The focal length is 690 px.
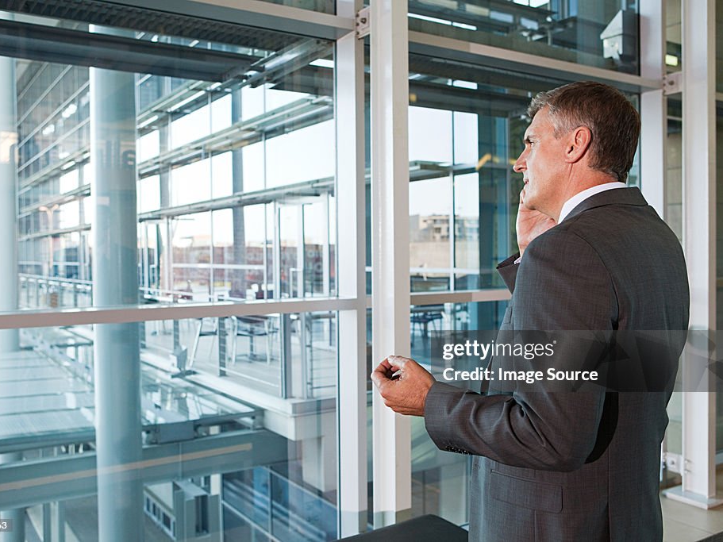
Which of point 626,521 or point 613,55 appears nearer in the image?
point 626,521

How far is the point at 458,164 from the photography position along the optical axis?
3092 millimetres

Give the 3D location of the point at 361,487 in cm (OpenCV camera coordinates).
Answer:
(0, 85, 272)

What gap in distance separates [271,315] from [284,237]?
305 millimetres

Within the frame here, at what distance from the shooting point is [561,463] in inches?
46.3

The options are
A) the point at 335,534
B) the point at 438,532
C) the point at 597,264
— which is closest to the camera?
the point at 597,264

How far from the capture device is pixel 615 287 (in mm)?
1185

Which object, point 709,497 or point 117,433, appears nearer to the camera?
point 117,433

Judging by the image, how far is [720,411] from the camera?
3.83 m

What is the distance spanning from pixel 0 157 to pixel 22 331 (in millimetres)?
564

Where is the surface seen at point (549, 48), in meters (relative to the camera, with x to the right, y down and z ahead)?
(0.89, -1.06, 3.30)

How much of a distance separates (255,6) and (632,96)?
2.17m

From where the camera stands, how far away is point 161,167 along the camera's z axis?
2.45m

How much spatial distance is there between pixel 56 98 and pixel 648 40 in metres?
2.86

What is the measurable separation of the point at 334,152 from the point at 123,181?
2.68ft

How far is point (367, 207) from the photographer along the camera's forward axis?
2694mm

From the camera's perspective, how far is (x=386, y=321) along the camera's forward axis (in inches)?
100

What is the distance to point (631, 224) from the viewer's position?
127cm

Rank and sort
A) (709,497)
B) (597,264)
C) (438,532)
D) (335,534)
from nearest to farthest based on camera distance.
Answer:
(597,264) < (438,532) < (335,534) < (709,497)

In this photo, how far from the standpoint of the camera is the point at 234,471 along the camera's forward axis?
2.65 m

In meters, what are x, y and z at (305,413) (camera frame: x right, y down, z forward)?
(-0.22, 0.56, 2.73)

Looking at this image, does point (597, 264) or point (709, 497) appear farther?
point (709, 497)

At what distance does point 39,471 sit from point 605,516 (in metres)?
1.83
